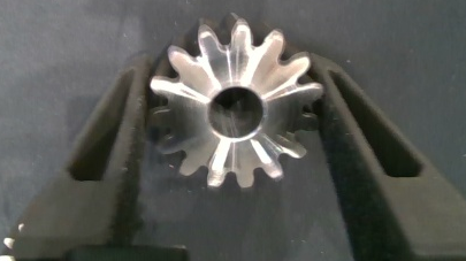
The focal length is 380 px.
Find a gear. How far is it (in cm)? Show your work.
Position in the image: (233, 112)
Edges: (208, 186), (251, 34)
Size in the image = √((251 − 208)² + (186 − 34)²) = 158 px
Actual size ≈ 4.6 cm
Distance = focal length × actual size ÷ size in the image = 380 × 4.6 ÷ 158 = 11.1 cm
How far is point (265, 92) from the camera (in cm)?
10.4
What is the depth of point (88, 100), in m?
0.136
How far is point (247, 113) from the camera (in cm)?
11.1
